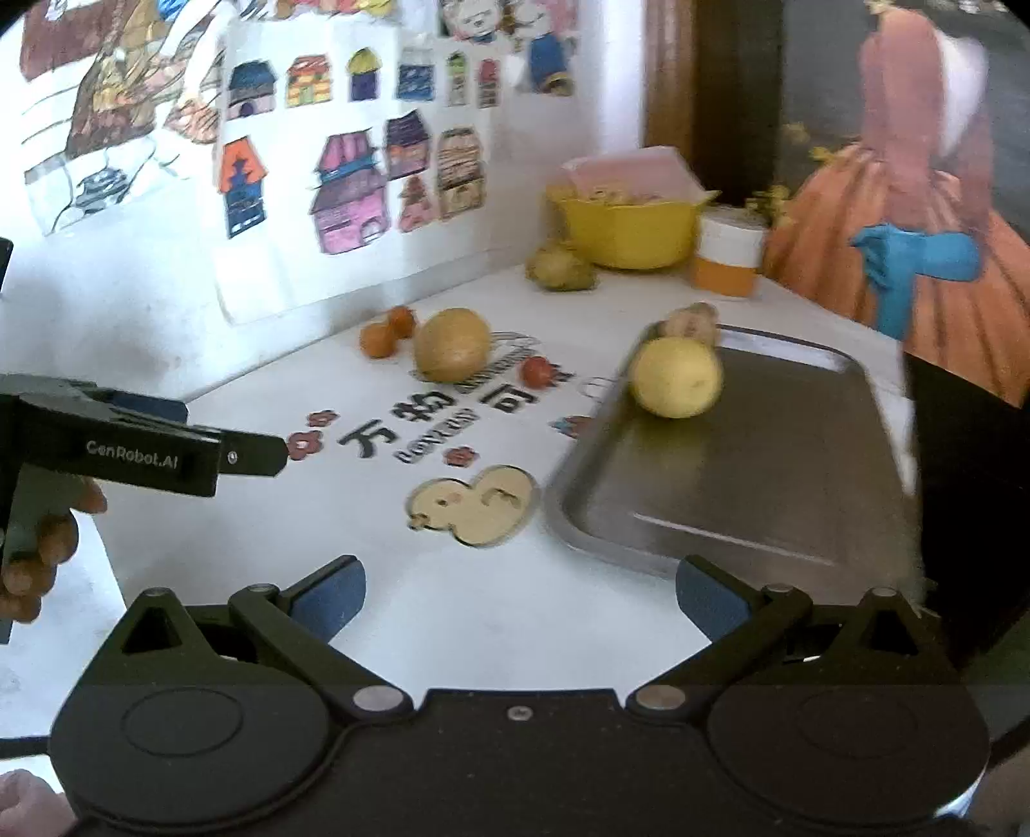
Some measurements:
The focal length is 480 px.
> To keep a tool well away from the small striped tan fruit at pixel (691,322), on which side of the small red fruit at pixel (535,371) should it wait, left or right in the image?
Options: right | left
left
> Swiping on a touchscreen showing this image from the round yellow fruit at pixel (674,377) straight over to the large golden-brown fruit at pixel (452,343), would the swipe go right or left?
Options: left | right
left
